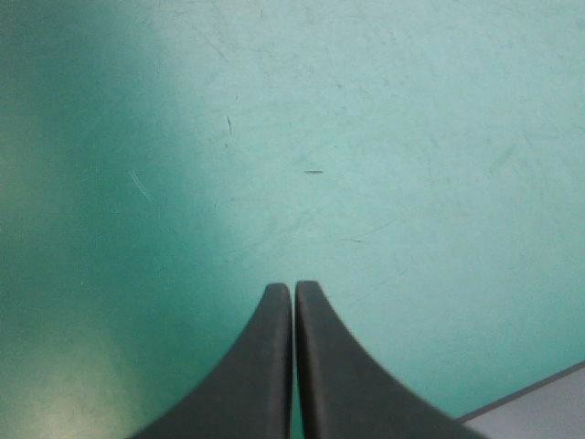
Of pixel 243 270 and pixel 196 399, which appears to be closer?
pixel 196 399

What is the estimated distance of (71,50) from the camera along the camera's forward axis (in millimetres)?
241

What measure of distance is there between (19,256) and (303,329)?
0.571ft

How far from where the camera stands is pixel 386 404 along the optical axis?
65mm

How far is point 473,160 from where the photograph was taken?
235 millimetres

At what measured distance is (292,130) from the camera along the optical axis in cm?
23.5

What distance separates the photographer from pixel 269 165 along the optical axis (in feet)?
0.75

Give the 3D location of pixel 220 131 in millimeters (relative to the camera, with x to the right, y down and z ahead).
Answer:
(-35, -34, 233)

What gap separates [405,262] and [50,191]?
0.571 feet

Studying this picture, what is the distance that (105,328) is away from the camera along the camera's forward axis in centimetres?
20.4

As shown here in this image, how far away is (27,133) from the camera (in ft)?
0.74

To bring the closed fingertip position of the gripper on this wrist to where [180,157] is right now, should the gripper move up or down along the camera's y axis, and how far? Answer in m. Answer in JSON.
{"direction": "up", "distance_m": 0.051}

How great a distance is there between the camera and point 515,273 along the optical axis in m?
0.22

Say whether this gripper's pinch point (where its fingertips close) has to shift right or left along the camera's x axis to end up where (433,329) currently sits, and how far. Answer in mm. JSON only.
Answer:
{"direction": "right", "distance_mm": 65}

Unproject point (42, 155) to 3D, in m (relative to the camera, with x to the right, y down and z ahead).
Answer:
(-0.121, -0.020, 0.224)

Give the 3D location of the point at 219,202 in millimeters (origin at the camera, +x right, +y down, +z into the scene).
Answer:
(-34, 3, 222)

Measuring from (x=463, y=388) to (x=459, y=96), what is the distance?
0.481 ft

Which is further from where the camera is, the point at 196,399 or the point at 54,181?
the point at 54,181

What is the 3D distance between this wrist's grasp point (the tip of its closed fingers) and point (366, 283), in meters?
0.10

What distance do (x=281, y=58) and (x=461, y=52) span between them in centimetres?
10.0

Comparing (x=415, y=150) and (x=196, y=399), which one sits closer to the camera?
(x=196, y=399)

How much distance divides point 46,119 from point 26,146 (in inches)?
0.66

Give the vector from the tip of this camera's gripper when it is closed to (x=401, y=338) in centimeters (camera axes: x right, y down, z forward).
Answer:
(5.0, 3.4, 8.9)

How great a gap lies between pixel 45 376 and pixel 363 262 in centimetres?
15.0

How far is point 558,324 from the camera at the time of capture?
0.21 m
